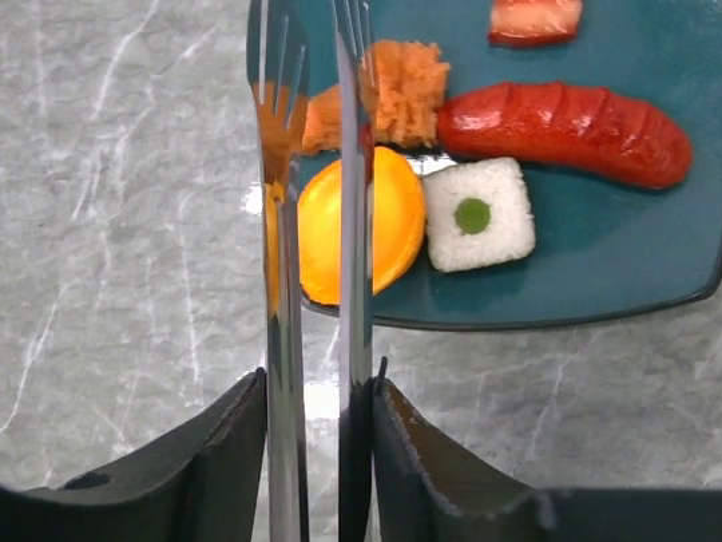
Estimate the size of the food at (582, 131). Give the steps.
True size ≈ 9.3 cm
Endpoints: (441, 107), (692, 150)
Size in the image = √((692 − 441)² + (150 − 107)²) = 255 px
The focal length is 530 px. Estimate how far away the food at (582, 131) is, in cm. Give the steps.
Distance = focal length × true size / size in the image = 530 × 9.3 / 255 = 19.3 cm
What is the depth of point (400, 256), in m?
0.194
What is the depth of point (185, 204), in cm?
27.0
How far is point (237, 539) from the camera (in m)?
0.108
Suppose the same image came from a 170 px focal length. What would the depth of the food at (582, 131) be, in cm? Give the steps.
Distance = focal length × true size / size in the image = 170 × 9.3 / 255 = 6.2 cm
